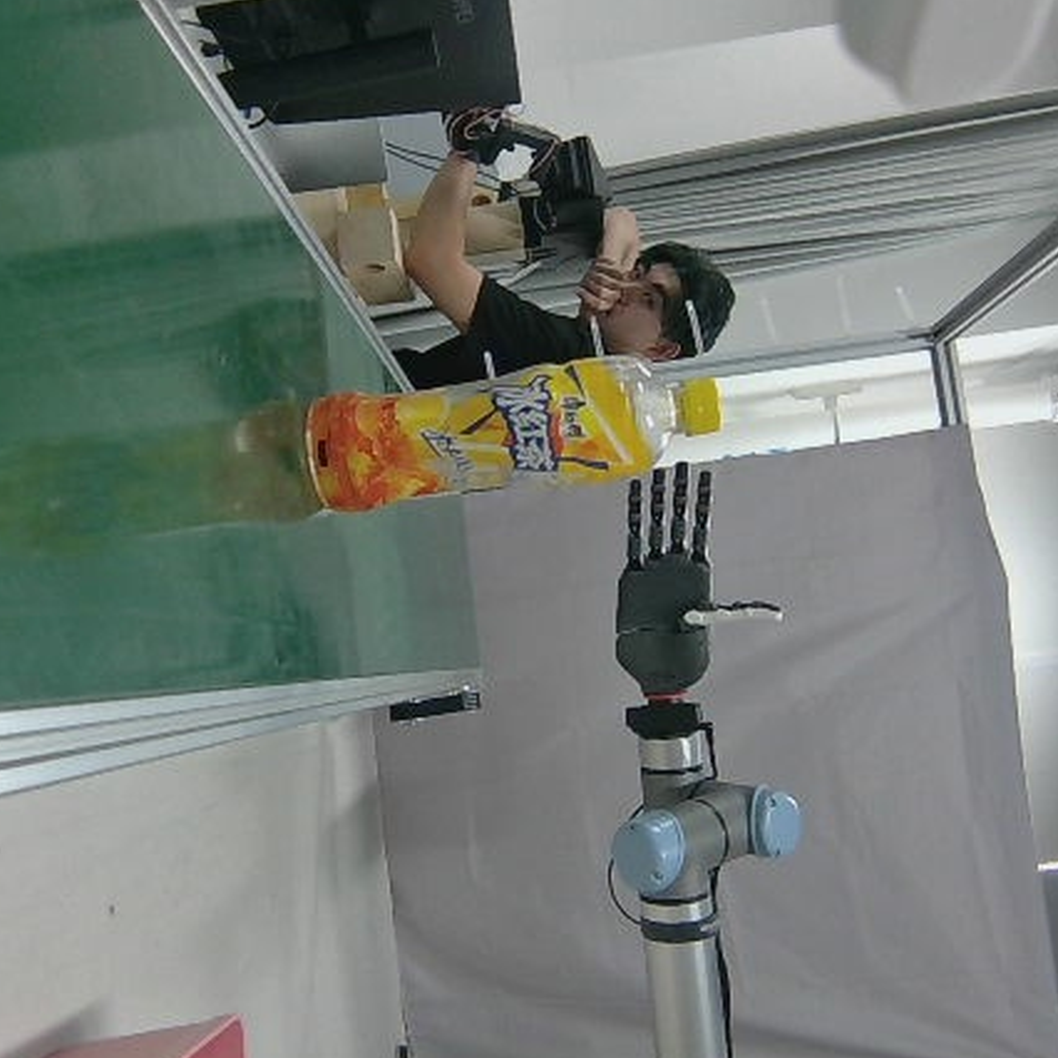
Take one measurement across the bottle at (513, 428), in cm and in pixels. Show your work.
Actual span ≈ 5.7 cm
Edge pixels: (507, 375), (520, 481)
Span in pixels = √((520 - 507)² + (481 - 375)²) = 107 px
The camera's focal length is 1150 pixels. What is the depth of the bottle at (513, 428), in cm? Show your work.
Depth = focal length · actual span / span in pixels = 1150 · 5.7 / 107 = 61.3 cm
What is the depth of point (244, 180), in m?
0.529
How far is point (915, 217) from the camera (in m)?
2.905
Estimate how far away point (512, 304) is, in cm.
193.0
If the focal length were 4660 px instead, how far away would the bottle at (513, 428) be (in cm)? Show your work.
Depth = focal length · actual span / span in pixels = 4660 · 5.7 / 107 = 248.2 cm
